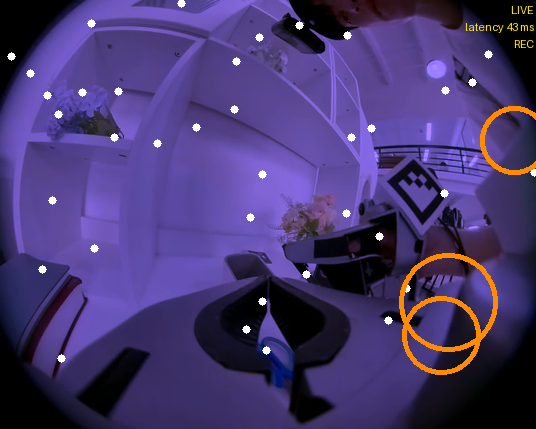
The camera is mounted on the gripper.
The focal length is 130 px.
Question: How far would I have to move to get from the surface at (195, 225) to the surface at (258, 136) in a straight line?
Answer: 0.422m

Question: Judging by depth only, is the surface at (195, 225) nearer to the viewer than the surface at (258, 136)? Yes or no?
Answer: yes

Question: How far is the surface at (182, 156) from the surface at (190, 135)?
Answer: 0.075m

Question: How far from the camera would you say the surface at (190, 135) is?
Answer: 0.334m

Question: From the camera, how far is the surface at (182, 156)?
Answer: 0.335m

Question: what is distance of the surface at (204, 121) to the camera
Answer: 0.347m

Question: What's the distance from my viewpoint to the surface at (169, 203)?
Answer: 0.334m

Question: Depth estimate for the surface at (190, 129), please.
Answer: 0.328m

